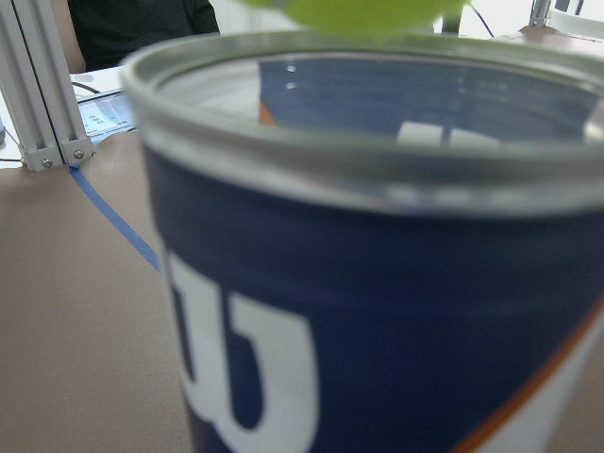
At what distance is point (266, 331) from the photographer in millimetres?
162

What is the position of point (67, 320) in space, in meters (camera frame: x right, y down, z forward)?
(-0.162, 0.064, 0.303)

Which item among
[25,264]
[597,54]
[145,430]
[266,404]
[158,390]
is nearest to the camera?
[266,404]

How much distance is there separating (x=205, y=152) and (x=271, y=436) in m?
0.12

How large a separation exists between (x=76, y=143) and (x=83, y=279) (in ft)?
0.68

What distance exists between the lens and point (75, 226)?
39.2cm

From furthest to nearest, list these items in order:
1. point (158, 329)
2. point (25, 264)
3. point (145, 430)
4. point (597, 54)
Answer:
point (597, 54), point (25, 264), point (158, 329), point (145, 430)

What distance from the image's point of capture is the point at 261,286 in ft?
0.54

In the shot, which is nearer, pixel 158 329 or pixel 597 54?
pixel 158 329

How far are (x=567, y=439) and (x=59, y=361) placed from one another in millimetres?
301

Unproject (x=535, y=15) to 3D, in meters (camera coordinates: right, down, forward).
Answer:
(0.608, -0.555, 1.135)

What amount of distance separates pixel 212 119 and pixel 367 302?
0.10 metres

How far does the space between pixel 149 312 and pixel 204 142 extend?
0.559 feet

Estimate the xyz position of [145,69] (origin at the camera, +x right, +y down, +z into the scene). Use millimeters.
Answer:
(-99, -101, 279)

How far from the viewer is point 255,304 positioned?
6.49 inches

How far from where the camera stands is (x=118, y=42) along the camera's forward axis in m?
1.37

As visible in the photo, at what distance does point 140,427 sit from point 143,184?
274mm

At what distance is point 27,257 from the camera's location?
1.170 feet

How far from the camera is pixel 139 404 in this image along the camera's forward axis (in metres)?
0.25

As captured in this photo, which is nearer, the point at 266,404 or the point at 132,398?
the point at 266,404

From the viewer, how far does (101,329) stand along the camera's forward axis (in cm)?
29.6

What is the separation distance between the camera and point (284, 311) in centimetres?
16.1

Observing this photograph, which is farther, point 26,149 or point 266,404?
point 26,149
